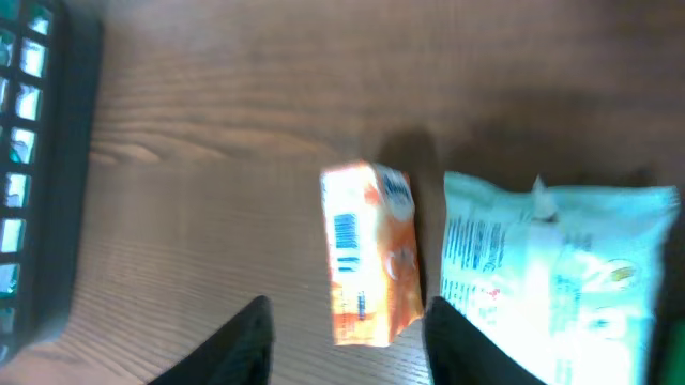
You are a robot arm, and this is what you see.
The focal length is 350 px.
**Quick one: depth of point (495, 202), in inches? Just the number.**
6.0

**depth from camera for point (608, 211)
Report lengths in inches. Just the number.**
5.2

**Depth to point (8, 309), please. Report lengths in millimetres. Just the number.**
277

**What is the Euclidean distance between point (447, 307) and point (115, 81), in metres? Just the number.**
0.357

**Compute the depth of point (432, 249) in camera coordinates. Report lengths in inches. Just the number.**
7.0

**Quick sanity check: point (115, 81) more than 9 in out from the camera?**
Yes.

